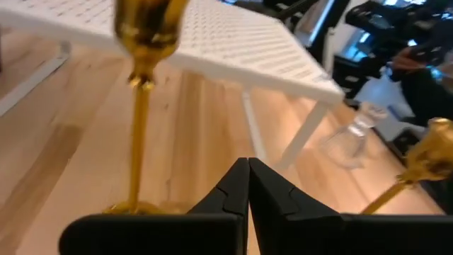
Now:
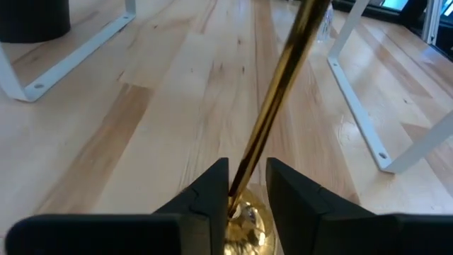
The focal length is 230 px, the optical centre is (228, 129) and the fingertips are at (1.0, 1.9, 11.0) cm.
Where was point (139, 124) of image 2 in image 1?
[70, 160]
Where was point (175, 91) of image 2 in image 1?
[104, 129]
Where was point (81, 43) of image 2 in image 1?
[14, 84]
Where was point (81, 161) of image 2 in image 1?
[16, 196]
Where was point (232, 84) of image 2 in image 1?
[155, 120]
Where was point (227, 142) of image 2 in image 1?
[145, 172]
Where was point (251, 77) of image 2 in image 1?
[172, 116]
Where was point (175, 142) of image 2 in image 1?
[101, 174]
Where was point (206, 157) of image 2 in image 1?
[125, 186]
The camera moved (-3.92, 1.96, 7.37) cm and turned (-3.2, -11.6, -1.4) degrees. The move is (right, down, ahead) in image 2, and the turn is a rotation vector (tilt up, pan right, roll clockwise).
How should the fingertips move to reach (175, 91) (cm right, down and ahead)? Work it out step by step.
Match in image 1: (104, 129)
Lens distortion: small
With the camera's turn undone = (104, 129) rotated by (3.2, 11.6, 1.4) degrees = (159, 114)
Disparity in y = 114 - 91 = 23 px
Pixels from centre = 114 - 129 = -15 px
Depth = (focal length × move down - pixels from centre × move ahead) / disparity = (230 × 1.96 - (-15) × 7.37) / 23 = (450.8 - (-110.55)) / 23 = 561.35 / 23 = 24.4 cm
Right of the camera = (x - centre x) × depth / focal length = (175 - 228) × 24.4 / 230 = -5.6 cm
Down from the camera = (y - centre y) × depth / focal length = (91 - 129) × 24.4 / 230 = -4.0 cm
From the fingertips = (right, down, depth) - fingertips = (-5.6, -4.0, 24.4) - (1.0, 1.9, 11.0) = (-6.6, -5.9, 13.4) cm
Is that point where the fingertips would close? no
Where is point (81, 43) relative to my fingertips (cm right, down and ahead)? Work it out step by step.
Match in image 1: (14, 84)
Lens distortion: small
With the camera's turn undone = (14, 84) rotated by (3.2, 11.6, 1.4) degrees = (87, 74)
Disparity in y = 74 - 43 = 31 px
Pixels from centre = 74 - 129 = -55 px
Depth = (focal length × move down - pixels from centre × move ahead) / disparity = (230 × 1.96 - (-55) × 7.37) / 31 = (450.8 - (-405.35)) / 31 = 856.15 / 31 = 27.6 cm
Right of the camera ≈ -17.9 cm
Down from the camera ≈ -10.5 cm
From the fingertips = (right, down, depth) - fingertips = (-17.9, -10.5, 27.6) - (1.0, 1.9, 11.0) = (-18.9, -12.4, 16.6) cm
Is that point where the fingertips would close? no
